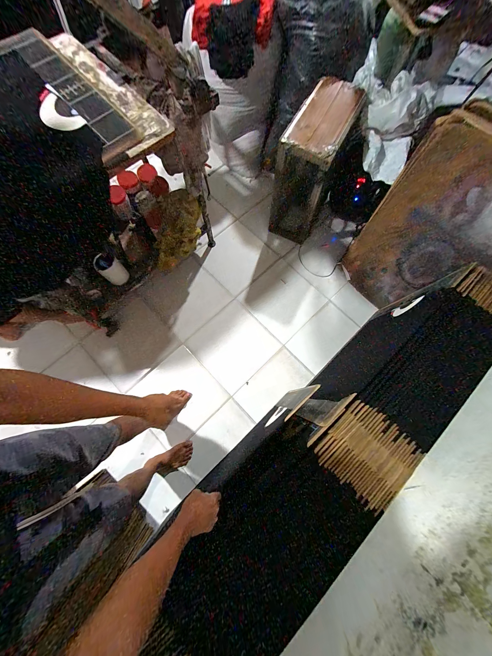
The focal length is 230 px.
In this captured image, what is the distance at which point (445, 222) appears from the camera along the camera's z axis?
984mm

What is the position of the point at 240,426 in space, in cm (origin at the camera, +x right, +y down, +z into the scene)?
(-2.5, 51.2, 118.6)

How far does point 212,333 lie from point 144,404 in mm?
870

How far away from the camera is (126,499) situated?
681mm

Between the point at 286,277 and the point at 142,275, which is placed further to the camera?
the point at 286,277

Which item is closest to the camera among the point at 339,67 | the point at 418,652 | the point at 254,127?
the point at 418,652

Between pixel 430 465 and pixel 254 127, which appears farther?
pixel 254 127

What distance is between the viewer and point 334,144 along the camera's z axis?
97.0 centimetres

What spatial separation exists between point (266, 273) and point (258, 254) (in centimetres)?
13.5

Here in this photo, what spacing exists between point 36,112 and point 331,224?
1497 mm

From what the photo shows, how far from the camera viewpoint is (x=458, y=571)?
0.38 m

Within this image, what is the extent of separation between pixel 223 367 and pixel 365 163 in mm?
1299

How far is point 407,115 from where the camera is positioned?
42.86 inches

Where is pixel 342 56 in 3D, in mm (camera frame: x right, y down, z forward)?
(482, -1336, 1137)

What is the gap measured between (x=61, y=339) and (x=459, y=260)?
202.8cm

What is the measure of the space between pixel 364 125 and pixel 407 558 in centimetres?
161.2

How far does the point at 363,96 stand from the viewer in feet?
3.37

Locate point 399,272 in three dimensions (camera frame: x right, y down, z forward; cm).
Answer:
(82.4, -29.4, 120.5)

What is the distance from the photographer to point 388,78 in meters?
1.16

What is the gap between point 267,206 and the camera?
56.77 inches

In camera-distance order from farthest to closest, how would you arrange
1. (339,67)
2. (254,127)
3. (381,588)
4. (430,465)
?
(254,127), (339,67), (430,465), (381,588)

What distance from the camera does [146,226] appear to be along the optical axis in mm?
1247
